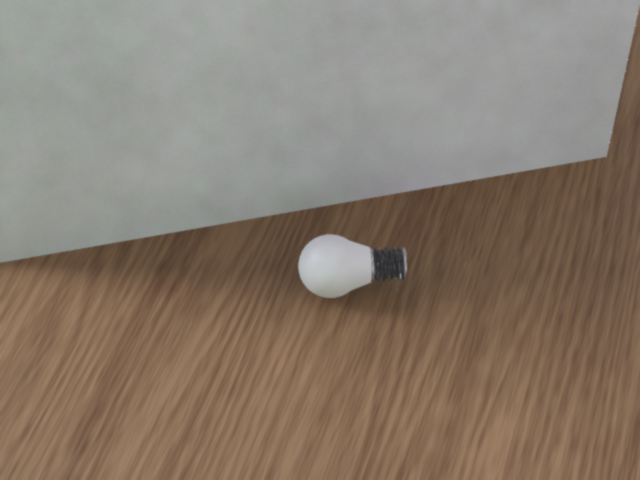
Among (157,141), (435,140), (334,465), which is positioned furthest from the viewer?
(435,140)

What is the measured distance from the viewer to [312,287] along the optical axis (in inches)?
20.36

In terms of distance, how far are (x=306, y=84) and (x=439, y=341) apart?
0.314 ft

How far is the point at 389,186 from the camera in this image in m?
0.559

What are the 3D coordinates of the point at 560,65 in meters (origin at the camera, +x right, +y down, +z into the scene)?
(0.083, -0.060, 0.538)

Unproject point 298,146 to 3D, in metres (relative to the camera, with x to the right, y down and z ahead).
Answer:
(-0.007, -0.032, 0.532)

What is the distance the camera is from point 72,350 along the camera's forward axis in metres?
0.509

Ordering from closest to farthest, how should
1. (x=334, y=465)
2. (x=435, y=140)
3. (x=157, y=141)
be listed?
(x=334, y=465) < (x=157, y=141) < (x=435, y=140)

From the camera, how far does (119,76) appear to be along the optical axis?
48.9 cm

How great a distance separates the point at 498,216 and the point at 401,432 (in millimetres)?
103

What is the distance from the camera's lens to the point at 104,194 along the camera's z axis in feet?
1.720

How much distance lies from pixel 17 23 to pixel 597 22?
195 millimetres

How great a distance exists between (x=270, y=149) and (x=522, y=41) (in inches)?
3.65

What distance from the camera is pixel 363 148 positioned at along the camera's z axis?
0.541 m

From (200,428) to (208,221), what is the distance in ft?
0.290

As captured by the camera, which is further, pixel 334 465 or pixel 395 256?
pixel 395 256

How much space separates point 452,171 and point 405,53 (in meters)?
0.063

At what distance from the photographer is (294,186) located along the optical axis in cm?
54.6

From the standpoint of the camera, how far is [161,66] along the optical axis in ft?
1.611

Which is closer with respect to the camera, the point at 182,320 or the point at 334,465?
the point at 334,465

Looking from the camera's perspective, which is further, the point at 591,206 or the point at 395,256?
the point at 591,206

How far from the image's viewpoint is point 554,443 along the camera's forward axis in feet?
1.600

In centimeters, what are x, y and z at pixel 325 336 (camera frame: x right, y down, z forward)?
(0.2, 3.2, 51.5)
